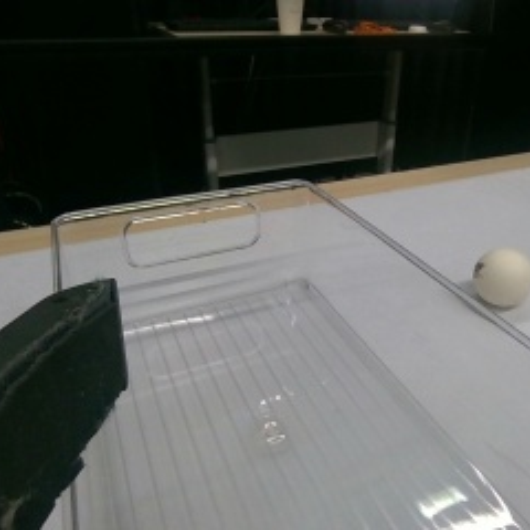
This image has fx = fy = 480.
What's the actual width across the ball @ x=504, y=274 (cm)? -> The ball @ x=504, y=274 has a width of 4.0 cm.
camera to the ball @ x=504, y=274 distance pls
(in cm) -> From where the picture was taken, the ball @ x=504, y=274 is about 32.0 cm away.
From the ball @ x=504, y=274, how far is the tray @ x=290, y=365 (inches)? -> A string stretched from the ball @ x=504, y=274 to the tray @ x=290, y=365 would measure 6.1 in.
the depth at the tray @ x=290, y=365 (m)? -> Measured from the camera, the tray @ x=290, y=365 is 0.287 m away.
